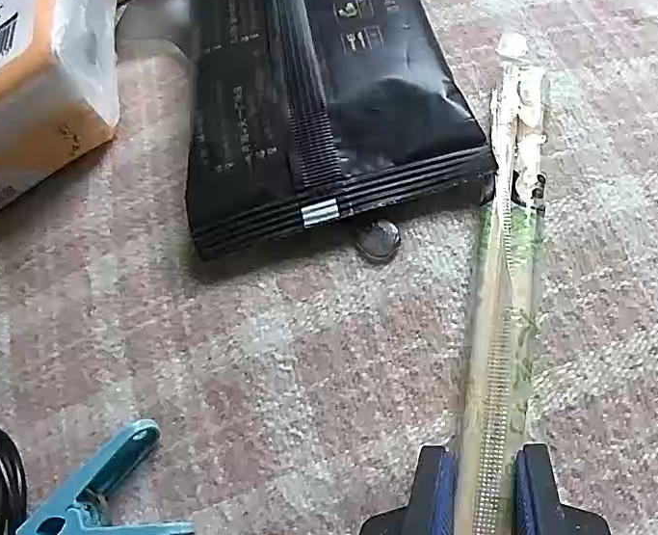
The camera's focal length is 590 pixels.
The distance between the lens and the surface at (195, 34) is 19 cm.
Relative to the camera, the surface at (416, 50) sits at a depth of 16 cm.
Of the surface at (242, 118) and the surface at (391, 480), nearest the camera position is the surface at (391, 480).
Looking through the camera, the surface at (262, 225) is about 15 cm away.
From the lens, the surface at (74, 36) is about 17 cm away.
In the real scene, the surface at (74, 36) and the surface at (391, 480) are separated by 17 cm, point to point.
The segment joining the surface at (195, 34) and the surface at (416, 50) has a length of 8 cm.
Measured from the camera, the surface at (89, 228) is 18 cm away.
